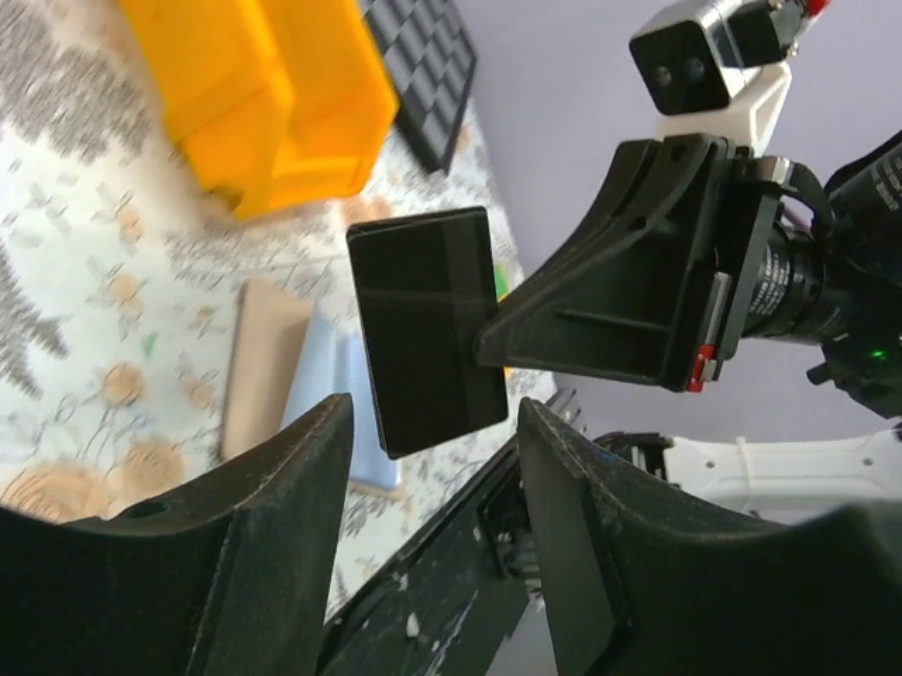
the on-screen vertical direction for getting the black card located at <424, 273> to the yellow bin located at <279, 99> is up
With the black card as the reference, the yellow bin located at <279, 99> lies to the left in the picture.
